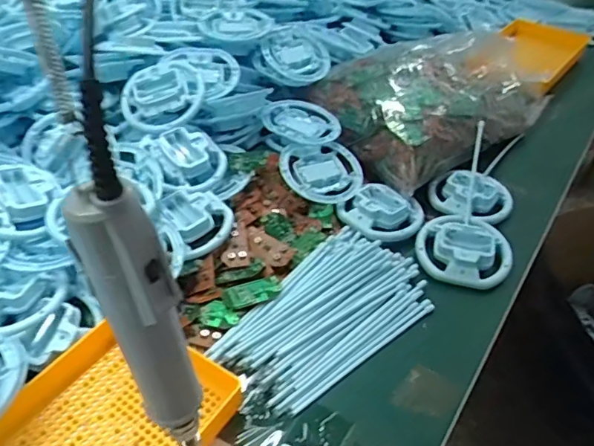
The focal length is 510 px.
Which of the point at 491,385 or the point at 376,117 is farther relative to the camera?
the point at 491,385

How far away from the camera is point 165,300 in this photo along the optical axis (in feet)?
0.785

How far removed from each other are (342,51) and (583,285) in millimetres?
932

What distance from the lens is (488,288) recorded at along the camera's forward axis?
1.801 ft

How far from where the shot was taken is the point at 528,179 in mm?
644

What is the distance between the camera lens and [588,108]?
2.058 feet

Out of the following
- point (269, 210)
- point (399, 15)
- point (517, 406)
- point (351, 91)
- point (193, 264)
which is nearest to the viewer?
point (193, 264)

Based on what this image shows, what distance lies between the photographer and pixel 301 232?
0.595 metres

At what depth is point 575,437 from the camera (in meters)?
0.981

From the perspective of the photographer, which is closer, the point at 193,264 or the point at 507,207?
the point at 193,264

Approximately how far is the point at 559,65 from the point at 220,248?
559mm

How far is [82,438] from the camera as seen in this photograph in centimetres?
41.7

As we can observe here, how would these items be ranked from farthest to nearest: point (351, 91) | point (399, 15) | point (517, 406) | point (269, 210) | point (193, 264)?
point (517, 406) > point (399, 15) > point (351, 91) > point (269, 210) > point (193, 264)

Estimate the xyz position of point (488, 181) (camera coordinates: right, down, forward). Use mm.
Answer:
(234, -51, 628)

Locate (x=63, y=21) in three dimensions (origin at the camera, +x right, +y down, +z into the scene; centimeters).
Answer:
(-30.1, -26.0, 66.1)

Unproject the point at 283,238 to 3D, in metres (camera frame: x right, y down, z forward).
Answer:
(-0.016, 0.017, 0.584)

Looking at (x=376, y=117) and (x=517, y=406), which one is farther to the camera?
(x=517, y=406)

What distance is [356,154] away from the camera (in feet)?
2.163

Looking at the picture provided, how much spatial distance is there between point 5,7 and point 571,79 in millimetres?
757

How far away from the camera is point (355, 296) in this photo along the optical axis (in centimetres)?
53.3

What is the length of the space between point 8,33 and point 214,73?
0.248 m

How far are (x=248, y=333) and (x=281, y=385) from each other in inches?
2.37

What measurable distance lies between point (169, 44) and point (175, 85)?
0.464 feet
